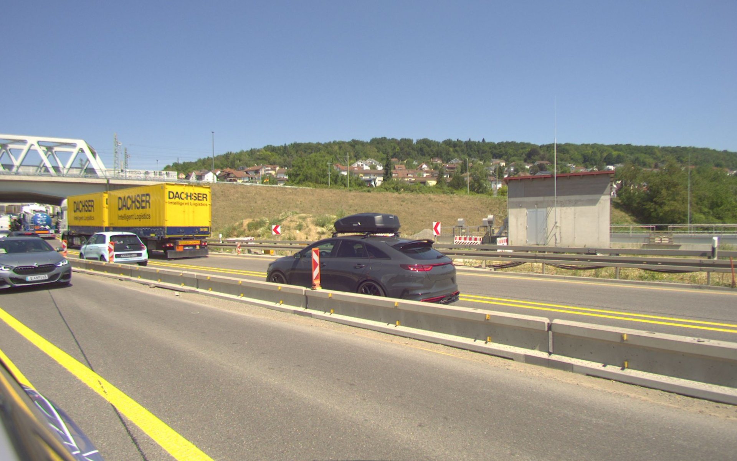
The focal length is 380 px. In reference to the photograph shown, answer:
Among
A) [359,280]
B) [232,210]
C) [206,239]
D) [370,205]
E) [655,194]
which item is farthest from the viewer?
[655,194]

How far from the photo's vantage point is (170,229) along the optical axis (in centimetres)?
1911

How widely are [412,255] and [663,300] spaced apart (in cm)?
543

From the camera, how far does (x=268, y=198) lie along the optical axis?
59.8 meters

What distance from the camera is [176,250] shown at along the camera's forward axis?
74.9 feet

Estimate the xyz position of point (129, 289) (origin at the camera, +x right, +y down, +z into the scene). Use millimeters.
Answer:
(-6240, 1574, 10254)

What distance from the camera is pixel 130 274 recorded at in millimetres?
11954

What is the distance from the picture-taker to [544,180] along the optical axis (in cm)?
2409

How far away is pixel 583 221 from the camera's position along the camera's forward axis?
23.0m

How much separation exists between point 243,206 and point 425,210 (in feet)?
101

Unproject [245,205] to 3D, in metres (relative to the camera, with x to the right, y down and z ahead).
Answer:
(-17.23, -3.35, 56.42)

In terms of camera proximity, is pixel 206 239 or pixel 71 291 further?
pixel 206 239

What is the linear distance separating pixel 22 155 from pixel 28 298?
75.8 metres

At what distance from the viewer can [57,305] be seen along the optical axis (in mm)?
8054

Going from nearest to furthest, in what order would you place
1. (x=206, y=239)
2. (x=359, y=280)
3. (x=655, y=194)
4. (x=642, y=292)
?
(x=359, y=280), (x=642, y=292), (x=206, y=239), (x=655, y=194)

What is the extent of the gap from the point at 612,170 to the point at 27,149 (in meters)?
84.1

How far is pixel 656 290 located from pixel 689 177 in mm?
89763

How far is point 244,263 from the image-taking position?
18021 mm

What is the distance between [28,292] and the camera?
33.0 feet

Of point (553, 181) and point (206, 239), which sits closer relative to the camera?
point (206, 239)

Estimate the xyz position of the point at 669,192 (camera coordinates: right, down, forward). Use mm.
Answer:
(57477, -6624, 71793)

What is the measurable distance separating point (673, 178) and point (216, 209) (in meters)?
84.1
